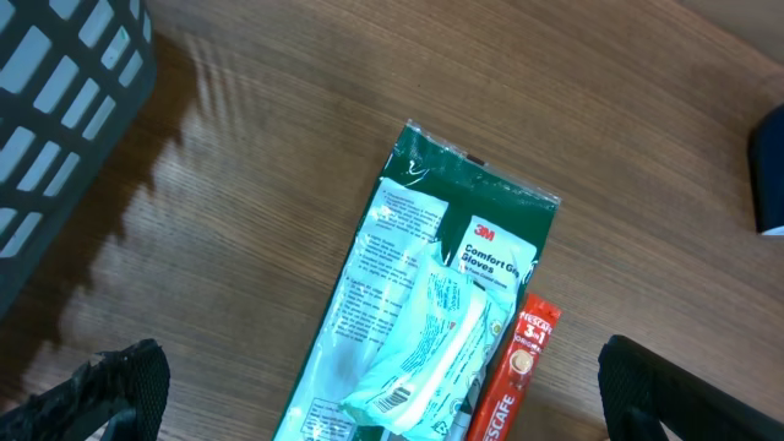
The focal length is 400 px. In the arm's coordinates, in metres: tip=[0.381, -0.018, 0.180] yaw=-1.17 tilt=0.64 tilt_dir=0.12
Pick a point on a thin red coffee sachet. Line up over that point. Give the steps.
Thin red coffee sachet: pixel (537, 319)
Going straight down, the gripper lands at: (338, 311)
Gap right in the image: about 0.152 m
Gap up in the image: about -0.008 m
Image right, in the arm's axes = (cos(yaw), sin(yaw)) = (cos(-1.17), sin(-1.17)) = (0.390, -0.921)
Image up, in the arm's axes = (-sin(yaw), cos(yaw)) = (0.921, 0.390)
Move = gap right * image right + gap up * image up = 0.152 * (0.390, -0.921) + (-0.008) * (0.921, 0.390) = (0.052, -0.143) m
New position = tip + move = (0.381, -0.018) + (0.052, -0.143) = (0.433, -0.161) m
Distance to move = sqrt(0.052^2 + (-0.143)^2) = 0.152 m
Already lined up (within 0.02 m)? 0.152 >= 0.02, so no
